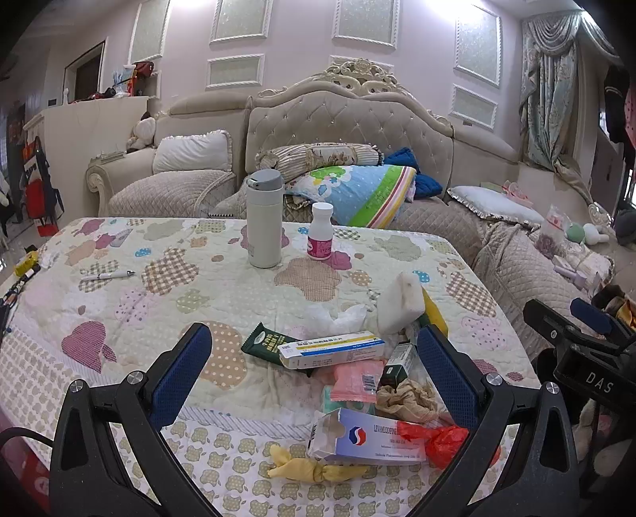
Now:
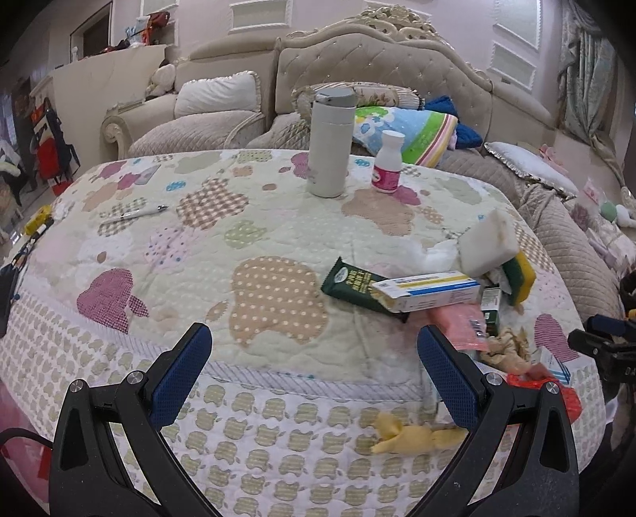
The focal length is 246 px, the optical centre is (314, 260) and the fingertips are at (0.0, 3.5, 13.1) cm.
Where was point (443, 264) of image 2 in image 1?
[351, 326]
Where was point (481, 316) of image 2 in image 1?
[381, 371]
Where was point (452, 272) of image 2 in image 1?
[361, 333]
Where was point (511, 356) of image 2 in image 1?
[409, 406]
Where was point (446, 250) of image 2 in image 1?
[355, 314]
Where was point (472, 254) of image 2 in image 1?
[385, 314]
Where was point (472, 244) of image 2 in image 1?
[385, 305]
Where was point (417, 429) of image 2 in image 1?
[304, 461]
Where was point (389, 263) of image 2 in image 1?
[305, 327]
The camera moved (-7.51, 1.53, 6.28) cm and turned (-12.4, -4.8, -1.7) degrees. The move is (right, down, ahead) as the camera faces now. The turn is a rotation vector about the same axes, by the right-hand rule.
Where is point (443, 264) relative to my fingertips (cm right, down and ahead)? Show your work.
In image 1: (351, 326)
Lens distortion: too large to triangulate
Depth by eye ~ 25.4 cm
Right of the camera ~ 14.7 cm
Down from the camera ~ 0.5 cm
From the fingertips = (right, down, depth) - fingertips = (14.7, 0.5, 25.4) - (0.0, 3.5, 13.1) = (14.7, -3.0, 12.3) cm
Would closing now pinch that exact spot? no
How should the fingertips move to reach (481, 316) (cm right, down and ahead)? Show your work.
In image 1: (381, 371)
Lens distortion: too large to triangulate
Depth by eye ~ 20.0 cm
Right of the camera ~ 16.8 cm
Down from the camera ~ 5.6 cm
From the fingertips = (right, down, depth) - fingertips = (16.8, 5.6, 20.0) - (0.0, 3.5, 13.1) = (16.8, 2.1, 6.9) cm
Would closing now pinch that exact spot? no
